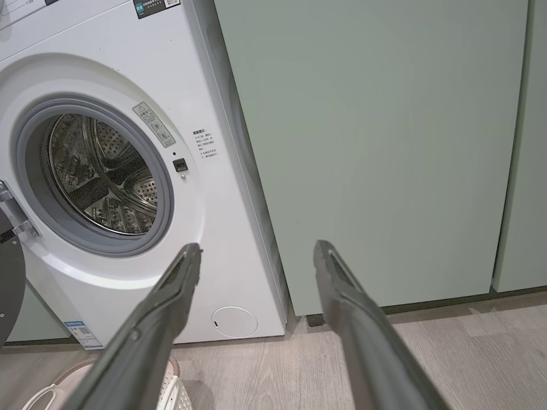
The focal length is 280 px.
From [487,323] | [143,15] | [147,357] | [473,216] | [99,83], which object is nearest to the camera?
[147,357]

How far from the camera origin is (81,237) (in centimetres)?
59.3

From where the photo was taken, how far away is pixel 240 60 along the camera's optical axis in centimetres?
41.0

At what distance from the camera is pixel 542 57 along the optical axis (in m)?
0.410

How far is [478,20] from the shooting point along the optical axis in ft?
1.284

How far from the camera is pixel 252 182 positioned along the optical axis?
20.60 inches

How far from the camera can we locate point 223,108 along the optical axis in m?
0.445

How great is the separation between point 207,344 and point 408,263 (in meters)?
0.532

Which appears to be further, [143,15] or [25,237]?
[25,237]

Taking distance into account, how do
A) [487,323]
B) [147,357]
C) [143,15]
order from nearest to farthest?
[147,357]
[143,15]
[487,323]

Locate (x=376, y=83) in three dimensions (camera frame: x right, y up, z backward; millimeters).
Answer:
(155, 182, -425)

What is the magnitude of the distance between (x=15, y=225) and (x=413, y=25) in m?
0.825

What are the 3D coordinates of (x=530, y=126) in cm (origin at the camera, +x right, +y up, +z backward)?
(40.9, 12.6, -45.2)

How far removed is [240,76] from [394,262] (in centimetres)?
45.2

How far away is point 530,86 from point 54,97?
774mm

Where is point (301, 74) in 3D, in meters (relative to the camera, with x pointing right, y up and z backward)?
(0.042, 0.196, -0.419)

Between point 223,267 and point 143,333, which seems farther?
point 223,267

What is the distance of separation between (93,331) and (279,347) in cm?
50.2

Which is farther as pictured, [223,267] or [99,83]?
[223,267]

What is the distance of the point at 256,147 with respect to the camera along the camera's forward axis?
1.534 feet

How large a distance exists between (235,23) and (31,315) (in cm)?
89.3

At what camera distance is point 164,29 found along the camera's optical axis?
1.271 feet

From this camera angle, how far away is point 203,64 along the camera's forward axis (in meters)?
0.410
